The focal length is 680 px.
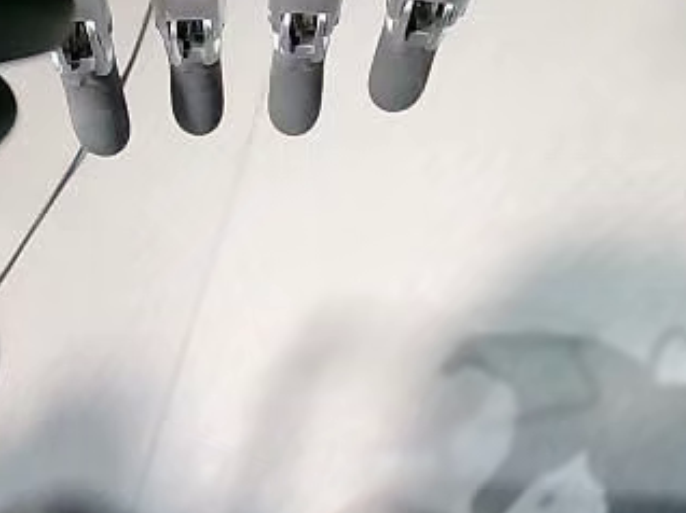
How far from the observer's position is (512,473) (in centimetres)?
43.6

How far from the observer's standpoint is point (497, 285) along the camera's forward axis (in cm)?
47.3

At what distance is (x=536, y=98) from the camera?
1.638ft

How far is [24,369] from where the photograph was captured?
0.673 metres

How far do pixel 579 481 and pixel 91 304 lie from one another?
1.503 feet

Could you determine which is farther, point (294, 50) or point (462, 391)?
point (462, 391)

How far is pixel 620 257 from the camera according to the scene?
446 millimetres

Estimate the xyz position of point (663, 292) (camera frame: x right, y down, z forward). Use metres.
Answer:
(0.182, 0.021, 0.431)

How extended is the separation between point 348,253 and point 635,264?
7.46 inches

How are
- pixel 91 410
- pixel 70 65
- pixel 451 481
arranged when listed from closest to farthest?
1. pixel 70 65
2. pixel 451 481
3. pixel 91 410

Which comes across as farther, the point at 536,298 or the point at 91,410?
the point at 91,410

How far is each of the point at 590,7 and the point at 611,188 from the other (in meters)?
0.133

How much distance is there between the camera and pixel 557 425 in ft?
1.424

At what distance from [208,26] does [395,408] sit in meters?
0.371

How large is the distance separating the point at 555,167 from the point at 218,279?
0.276 metres

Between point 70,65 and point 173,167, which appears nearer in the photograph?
point 70,65

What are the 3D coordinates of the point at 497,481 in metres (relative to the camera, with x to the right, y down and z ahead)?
(0.093, 0.139, 0.438)

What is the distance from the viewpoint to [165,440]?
557 millimetres

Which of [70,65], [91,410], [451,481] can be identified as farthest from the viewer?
[91,410]

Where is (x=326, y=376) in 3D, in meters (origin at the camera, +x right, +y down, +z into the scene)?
(-0.013, 0.089, 0.506)

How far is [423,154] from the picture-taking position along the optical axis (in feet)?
1.724

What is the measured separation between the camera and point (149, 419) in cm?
57.2

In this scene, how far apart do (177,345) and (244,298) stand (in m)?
0.079
